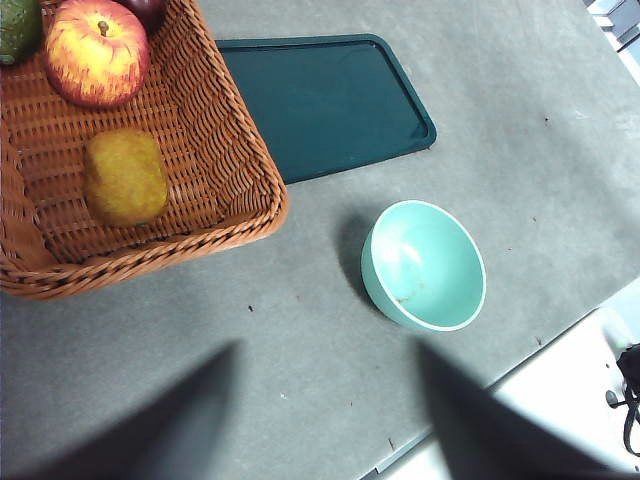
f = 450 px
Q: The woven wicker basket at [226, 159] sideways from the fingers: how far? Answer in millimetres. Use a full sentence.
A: Seen from the wrist camera, the woven wicker basket at [226, 159] is offset from the fingertips by 83 millimetres left.
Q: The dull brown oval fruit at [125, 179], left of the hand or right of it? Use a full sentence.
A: Compared with the jaws, the dull brown oval fruit at [125, 179] is off to the left.
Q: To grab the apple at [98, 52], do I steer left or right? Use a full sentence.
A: To center on the apple at [98, 52], the arm must translate left.
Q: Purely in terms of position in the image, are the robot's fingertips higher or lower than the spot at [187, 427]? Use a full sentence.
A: The robot's fingertips are higher in the image.
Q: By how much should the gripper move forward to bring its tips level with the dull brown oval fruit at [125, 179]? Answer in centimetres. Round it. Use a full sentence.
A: Ignoring sideways offset, the dull brown oval fruit at [125, 179] is ahead of the fingertips along the approach axis by 19 centimetres.
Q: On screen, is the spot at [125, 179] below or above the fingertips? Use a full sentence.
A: In the frame, the spot at [125, 179] is above the fingertips.
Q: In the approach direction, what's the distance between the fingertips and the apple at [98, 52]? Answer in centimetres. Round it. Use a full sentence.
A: Depth-wise, along the approach, the apple at [98, 52] lies in front of the fingers by 23 centimetres.
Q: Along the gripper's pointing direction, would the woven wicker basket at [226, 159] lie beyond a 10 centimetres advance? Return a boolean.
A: True
